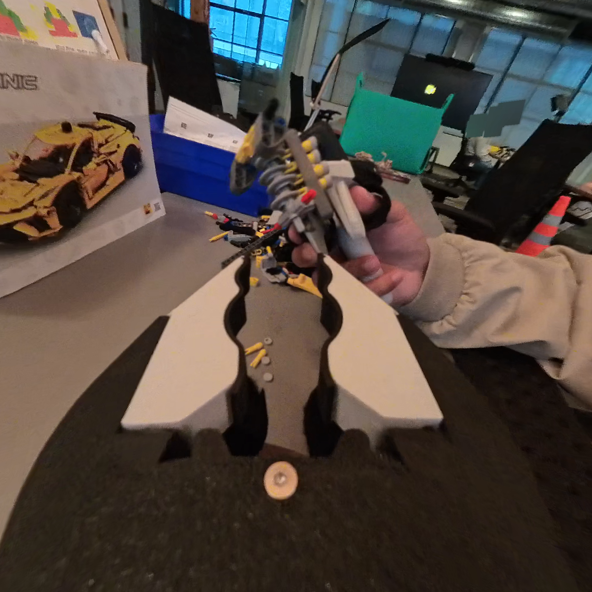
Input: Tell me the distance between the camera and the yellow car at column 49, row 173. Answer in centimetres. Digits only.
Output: 25.7
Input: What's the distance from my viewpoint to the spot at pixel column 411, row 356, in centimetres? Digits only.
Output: 8.1
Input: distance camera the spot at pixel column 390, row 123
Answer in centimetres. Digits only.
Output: 118.9
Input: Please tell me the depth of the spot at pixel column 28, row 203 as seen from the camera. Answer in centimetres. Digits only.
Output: 24.5
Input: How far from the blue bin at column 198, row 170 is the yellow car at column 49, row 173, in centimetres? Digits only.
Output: 25.0
